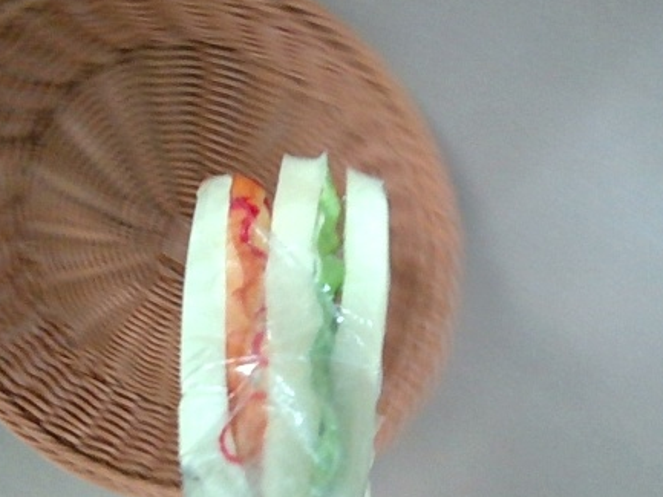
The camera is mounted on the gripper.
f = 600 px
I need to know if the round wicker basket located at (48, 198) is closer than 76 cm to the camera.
yes
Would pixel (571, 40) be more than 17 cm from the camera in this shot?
yes
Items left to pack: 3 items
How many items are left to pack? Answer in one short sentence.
There are 3 items left to pack.
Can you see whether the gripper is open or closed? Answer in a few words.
Can't tell, no gripper visible
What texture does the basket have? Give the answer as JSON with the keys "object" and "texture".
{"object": "basket", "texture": "woven"}
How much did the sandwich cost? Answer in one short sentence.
I can't tell the sandwich's price from the photo.
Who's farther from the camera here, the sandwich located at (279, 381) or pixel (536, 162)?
pixel (536, 162)
